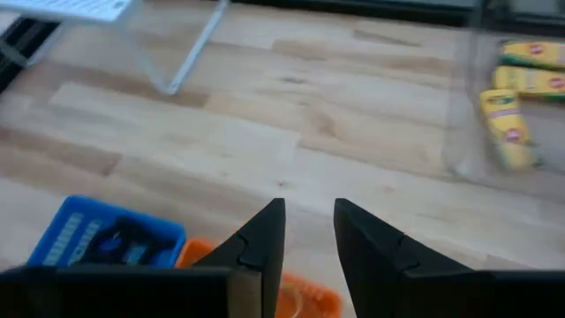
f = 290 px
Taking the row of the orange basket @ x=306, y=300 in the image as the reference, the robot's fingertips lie above it.
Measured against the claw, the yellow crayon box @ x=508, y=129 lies right.
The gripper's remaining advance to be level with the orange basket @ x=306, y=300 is 11 cm.
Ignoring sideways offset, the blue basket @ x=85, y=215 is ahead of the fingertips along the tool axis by 19 cm.
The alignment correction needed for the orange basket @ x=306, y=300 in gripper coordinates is 1 cm to the right and 16 cm down.
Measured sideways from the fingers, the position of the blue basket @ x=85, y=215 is 24 cm to the left.
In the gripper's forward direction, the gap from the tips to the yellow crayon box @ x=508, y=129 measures 22 cm.
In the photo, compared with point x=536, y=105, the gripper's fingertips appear lower.
